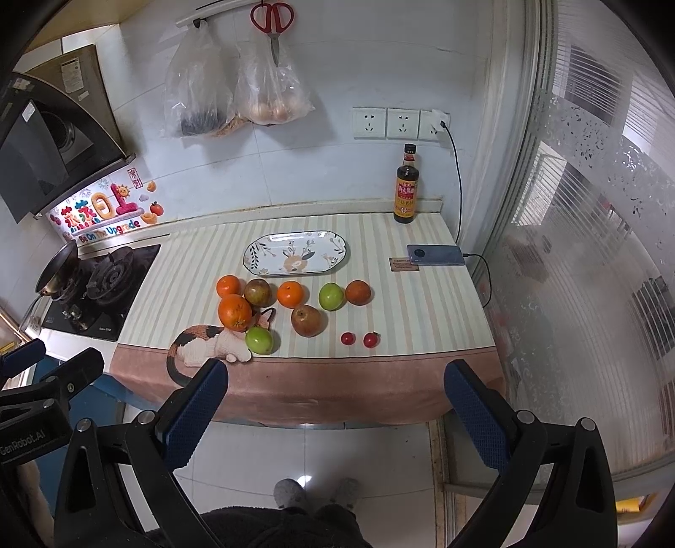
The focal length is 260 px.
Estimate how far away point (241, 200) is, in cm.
76.6
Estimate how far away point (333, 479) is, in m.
0.93
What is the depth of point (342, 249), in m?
0.67
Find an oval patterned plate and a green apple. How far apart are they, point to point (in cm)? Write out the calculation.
Oval patterned plate: pixel (312, 252), depth ~ 69.3 cm
Green apple: pixel (331, 295), depth ~ 55.4 cm
Gap across the image ~ 12.3 cm
Depth gap = 69.3 - 55.4 = 13.9 cm
Straight-line distance = sqrt(gap across the image**2 + depth gap**2) = sqrt(12.3**2 + 13.9**2) = 18.6 cm
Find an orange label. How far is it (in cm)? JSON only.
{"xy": [404, 200], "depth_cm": 70.2}
